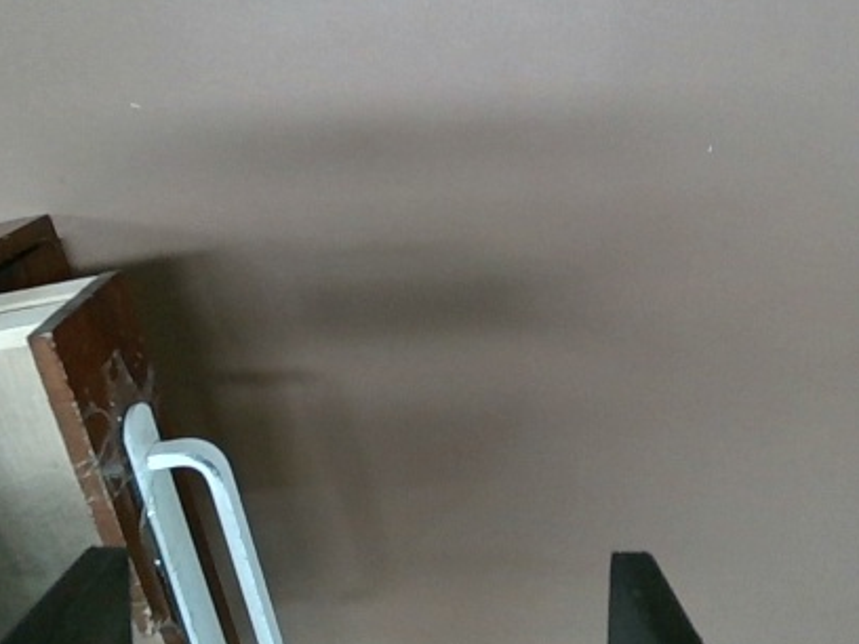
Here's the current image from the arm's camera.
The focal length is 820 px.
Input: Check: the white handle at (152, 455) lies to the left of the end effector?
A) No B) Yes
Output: B)
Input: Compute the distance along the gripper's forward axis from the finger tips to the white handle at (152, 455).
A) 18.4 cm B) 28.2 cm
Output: A)
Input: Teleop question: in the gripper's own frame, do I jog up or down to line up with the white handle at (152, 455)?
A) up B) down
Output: B)
